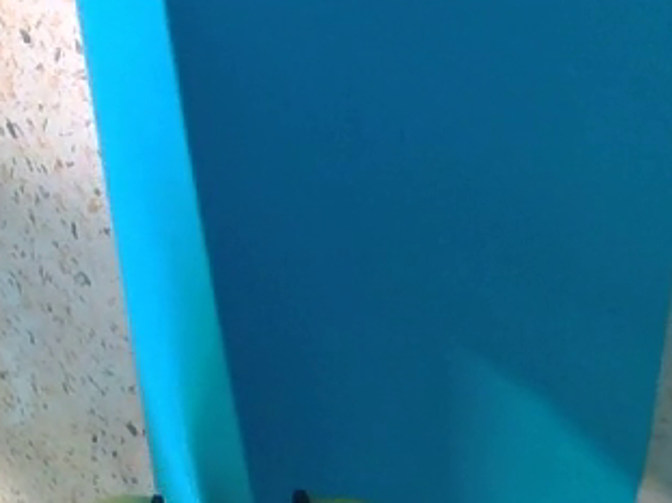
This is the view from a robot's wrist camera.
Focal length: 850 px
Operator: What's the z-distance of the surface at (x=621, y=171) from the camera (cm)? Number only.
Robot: 8.6
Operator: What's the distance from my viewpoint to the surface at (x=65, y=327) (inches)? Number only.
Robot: 7.9
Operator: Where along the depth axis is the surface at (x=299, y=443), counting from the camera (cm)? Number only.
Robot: 9.5
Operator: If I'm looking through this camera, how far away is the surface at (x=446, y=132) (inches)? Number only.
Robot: 3.4
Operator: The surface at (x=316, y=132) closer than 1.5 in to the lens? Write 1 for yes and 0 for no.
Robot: 0
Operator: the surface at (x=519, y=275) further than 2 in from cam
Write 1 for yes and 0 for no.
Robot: 1
